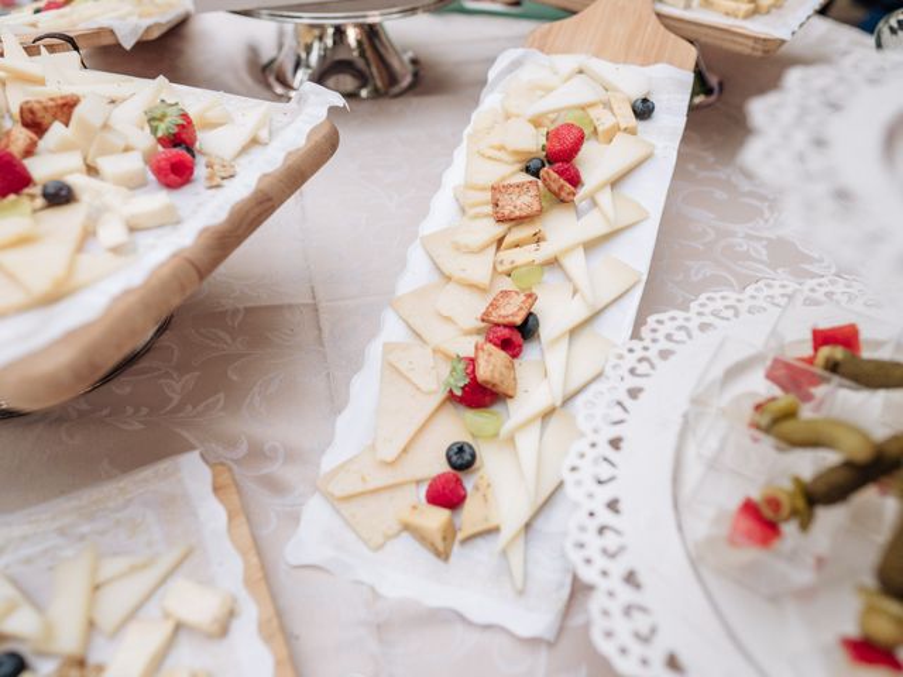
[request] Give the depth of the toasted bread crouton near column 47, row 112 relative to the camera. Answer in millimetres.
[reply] I'd say 644 mm.
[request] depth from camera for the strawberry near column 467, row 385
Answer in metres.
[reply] Estimated at 0.592 m.
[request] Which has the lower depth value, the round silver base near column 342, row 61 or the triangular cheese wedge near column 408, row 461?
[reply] The triangular cheese wedge is in front.
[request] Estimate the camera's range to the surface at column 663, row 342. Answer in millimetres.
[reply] The camera is 578 mm from the surface at column 663, row 342.
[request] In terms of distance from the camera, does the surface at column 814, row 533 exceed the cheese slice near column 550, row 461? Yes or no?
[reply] No
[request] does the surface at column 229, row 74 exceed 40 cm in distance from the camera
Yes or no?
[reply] Yes
